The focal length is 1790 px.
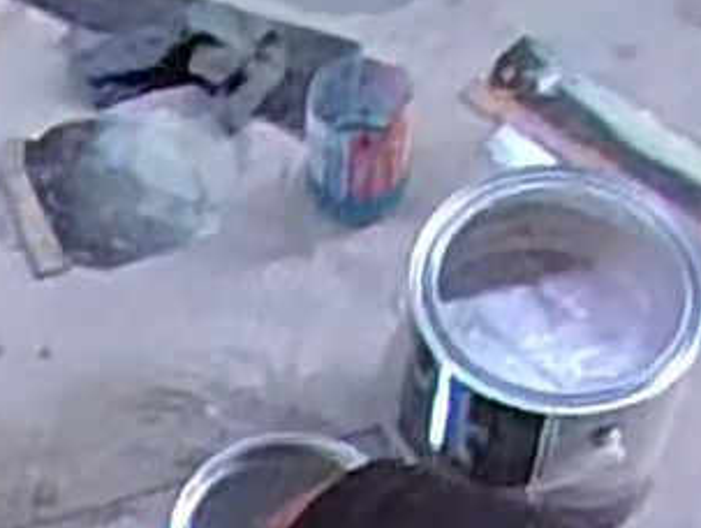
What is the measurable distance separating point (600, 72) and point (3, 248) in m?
0.396

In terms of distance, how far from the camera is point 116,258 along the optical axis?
107.8cm

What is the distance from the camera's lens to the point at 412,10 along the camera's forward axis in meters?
1.176

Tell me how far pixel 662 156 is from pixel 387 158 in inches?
7.48

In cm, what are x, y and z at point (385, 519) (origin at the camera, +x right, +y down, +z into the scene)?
(1.2, 8.8, 61.6)

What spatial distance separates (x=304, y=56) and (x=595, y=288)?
0.292 meters

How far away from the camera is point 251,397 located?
1.021 meters

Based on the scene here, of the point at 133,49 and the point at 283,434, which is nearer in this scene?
the point at 283,434

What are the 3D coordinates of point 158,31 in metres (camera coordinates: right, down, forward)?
(-0.124, -0.150, 1.157)

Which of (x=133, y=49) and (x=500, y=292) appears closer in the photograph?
(x=500, y=292)

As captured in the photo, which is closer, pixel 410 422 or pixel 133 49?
pixel 410 422

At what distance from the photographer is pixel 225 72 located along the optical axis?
3.747 ft

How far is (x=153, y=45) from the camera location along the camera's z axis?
1.145 m

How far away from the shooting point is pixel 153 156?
1.127 metres

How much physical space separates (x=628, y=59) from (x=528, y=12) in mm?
70

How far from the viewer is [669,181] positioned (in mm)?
1097

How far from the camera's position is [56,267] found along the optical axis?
1.069 metres

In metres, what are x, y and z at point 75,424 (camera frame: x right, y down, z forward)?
(-0.156, 0.091, 1.005)

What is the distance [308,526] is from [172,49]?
0.585 m

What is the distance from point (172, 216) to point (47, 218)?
0.252 feet

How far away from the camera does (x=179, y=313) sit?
1058 mm
